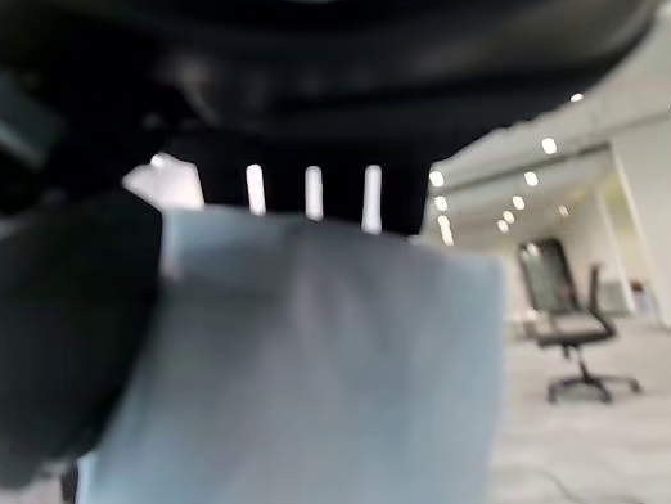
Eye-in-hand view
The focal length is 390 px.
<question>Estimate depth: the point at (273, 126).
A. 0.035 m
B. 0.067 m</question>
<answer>B</answer>
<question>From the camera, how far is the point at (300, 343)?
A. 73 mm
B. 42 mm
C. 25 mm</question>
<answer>A</answer>
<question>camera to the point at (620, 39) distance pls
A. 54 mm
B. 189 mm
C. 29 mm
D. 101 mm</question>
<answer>A</answer>
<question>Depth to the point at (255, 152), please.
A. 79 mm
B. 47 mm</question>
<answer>A</answer>
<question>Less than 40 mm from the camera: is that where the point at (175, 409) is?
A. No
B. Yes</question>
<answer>A</answer>
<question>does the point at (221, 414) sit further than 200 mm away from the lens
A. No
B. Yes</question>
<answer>A</answer>
